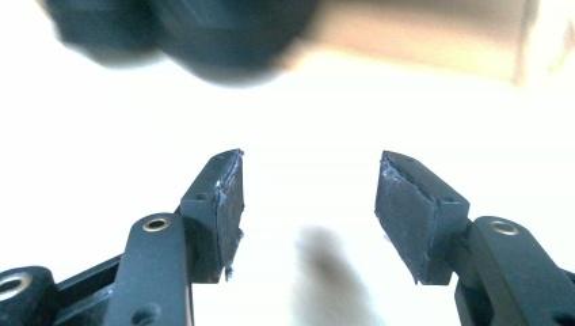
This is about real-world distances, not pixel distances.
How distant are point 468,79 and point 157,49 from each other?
0.20 m

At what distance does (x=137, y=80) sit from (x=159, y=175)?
0.09m

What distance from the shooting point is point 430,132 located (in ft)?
0.53

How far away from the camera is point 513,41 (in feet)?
0.61

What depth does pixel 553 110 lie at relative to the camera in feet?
0.51

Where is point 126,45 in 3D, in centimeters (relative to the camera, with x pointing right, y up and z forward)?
(-10.5, 7.7, 19.2)

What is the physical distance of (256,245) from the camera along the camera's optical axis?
0.461 feet

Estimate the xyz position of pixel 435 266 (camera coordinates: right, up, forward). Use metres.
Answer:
(0.039, -0.027, 0.076)

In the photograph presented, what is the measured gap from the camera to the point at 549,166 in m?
0.14

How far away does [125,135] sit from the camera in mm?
188

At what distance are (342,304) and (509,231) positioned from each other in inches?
3.02

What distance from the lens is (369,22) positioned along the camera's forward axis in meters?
0.21

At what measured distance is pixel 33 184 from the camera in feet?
0.58

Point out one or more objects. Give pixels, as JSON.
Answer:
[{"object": "shoes", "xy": [204, 34]}]

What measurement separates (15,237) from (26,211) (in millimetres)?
15

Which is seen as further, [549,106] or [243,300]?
[549,106]

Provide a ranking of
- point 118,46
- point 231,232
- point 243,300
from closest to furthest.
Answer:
1. point 231,232
2. point 243,300
3. point 118,46

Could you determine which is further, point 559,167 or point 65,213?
point 65,213
